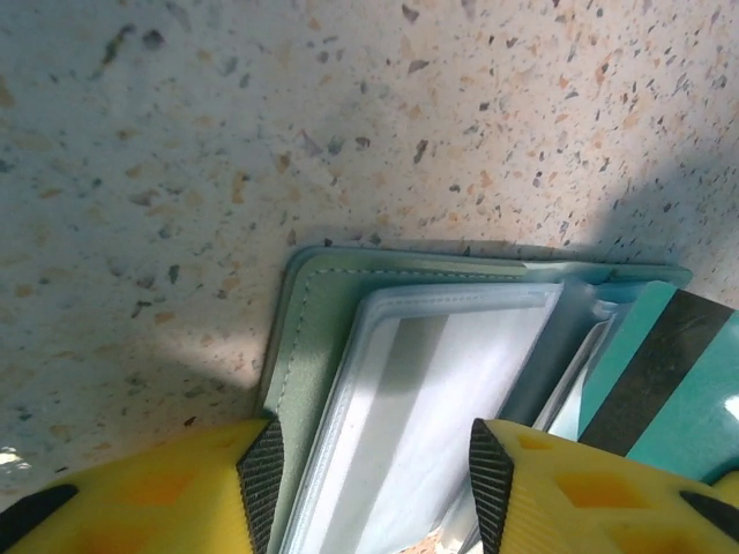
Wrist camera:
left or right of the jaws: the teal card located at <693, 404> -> right
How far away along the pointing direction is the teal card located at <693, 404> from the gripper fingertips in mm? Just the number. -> 20
